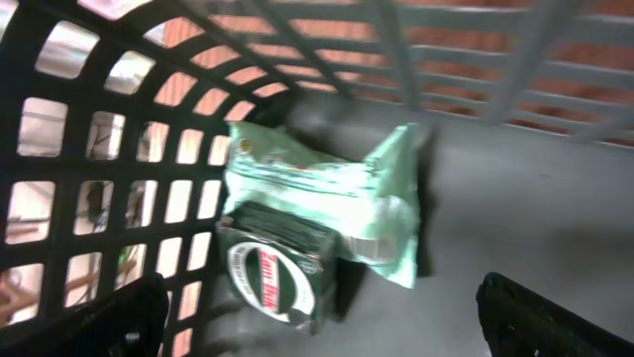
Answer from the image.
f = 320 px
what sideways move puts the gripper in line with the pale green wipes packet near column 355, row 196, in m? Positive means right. 0.017
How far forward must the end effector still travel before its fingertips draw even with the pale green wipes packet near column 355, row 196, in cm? 6.1
